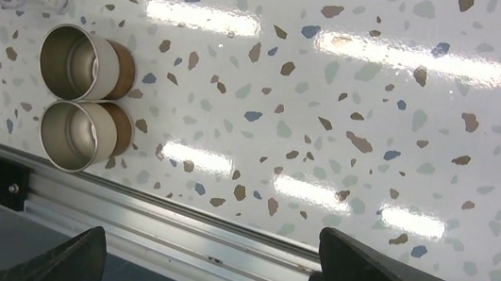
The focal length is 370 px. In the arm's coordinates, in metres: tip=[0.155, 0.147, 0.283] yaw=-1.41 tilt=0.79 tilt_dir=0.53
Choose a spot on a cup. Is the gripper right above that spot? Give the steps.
Cup: at (82, 134)
Going straight down, the gripper lands at: (302, 172)
Gap right in the image ≈ -0.265 m
Gap up in the image ≈ 0.043 m
Image right, in the arm's axes = (cos(yaw), sin(yaw)) = (cos(-1.41), sin(-1.41)) = (0.160, -0.987)
Image up, in the arm's axes = (-sin(yaw), cos(yaw)) = (0.987, 0.160)
Move = gap right × image right + gap up × image up = -0.265 × (0.160, -0.987) + 0.043 × (0.987, 0.160) = (0.000, 0.268) m
New position = tip + move = (0.155, 0.147) + (0.000, 0.268) = (0.155, 0.415) m
Distance to move = √(0.000² + 0.268²) = 0.268 m
Lined up (within 0.02 m)? 0.268 ≥ 0.02, so no
